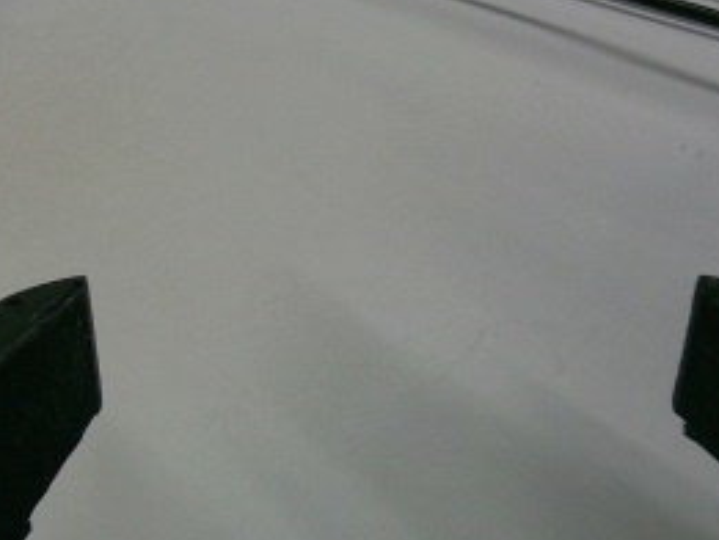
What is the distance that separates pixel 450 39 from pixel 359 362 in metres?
0.124

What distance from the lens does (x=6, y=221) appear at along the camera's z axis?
7.45 inches

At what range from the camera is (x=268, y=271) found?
16.3 centimetres

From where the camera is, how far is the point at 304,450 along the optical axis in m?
0.134

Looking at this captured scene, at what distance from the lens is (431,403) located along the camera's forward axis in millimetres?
136

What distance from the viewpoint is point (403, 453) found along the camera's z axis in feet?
0.428

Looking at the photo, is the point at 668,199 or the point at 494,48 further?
the point at 494,48

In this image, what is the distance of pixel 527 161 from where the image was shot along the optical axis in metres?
0.171

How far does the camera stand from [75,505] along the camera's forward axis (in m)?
0.133

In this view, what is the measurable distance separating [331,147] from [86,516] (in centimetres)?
12.0

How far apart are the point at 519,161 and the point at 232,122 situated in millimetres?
95

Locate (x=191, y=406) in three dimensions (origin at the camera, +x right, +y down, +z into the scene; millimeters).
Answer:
(-41, 33, 143)

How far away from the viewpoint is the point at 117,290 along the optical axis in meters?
0.167

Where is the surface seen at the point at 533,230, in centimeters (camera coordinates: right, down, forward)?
(4.5, -1.1, 15.8)

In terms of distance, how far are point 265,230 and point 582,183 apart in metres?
0.088

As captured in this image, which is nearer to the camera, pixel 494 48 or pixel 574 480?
pixel 574 480

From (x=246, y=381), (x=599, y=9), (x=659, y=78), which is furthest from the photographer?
(x=599, y=9)

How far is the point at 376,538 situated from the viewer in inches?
4.79

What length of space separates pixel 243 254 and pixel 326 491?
0.069 m

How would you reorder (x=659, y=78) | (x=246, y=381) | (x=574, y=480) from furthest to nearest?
(x=659, y=78) > (x=246, y=381) > (x=574, y=480)

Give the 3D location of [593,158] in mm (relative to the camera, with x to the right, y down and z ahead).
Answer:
(65, -31, 169)

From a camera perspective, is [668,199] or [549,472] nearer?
[549,472]

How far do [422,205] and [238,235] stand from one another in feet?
0.175
